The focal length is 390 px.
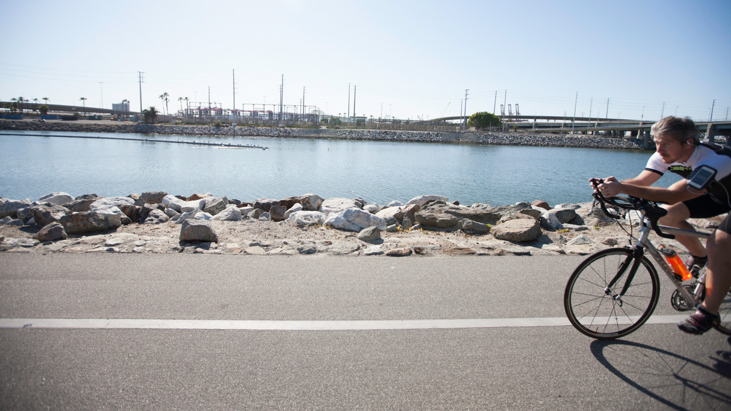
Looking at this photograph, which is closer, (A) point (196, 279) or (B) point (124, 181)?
(A) point (196, 279)

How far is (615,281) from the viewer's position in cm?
338

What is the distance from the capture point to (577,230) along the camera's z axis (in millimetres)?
8250

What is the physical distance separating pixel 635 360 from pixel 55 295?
5.31 metres

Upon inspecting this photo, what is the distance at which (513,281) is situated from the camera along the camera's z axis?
4504 millimetres

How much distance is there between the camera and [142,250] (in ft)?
17.8

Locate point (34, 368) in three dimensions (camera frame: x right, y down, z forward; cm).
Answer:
(-234, 115, 272)

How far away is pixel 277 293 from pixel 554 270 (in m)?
3.45

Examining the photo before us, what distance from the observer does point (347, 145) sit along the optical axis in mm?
76750

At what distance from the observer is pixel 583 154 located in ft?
238

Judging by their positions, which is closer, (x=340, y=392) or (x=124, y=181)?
(x=340, y=392)

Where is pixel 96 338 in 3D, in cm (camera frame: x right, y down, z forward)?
(-218, 108, 313)

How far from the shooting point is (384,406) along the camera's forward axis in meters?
2.42

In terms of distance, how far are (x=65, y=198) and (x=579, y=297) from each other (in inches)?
539

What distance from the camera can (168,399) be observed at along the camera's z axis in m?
2.47

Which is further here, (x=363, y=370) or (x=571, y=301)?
(x=571, y=301)

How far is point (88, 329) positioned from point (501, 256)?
192 inches

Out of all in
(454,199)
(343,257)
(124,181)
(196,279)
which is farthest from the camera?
(124,181)

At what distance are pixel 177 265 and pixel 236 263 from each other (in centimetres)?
70

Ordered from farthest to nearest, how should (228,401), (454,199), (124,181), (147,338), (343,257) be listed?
1. (124,181)
2. (454,199)
3. (343,257)
4. (147,338)
5. (228,401)

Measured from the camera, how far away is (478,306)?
382cm

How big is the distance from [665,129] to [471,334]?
235cm

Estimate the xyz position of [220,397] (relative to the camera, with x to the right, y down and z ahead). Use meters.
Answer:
(-0.93, 1.24, 2.49)
